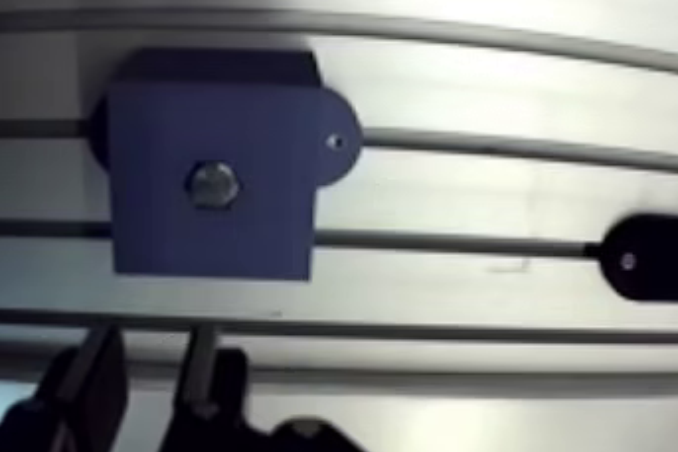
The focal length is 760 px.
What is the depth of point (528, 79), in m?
0.318
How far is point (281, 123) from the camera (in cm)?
25.6
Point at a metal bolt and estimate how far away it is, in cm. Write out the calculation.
Location: (210, 186)
Edge pixels: (186, 185), (240, 185)
Apparent size = 240 − 186 = 54 px
Real size ≈ 1.9 cm
Distance from the camera = focal length × real size ÷ apparent size = 760 × 1.9 ÷ 54 = 26.7 cm
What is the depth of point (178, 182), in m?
0.266
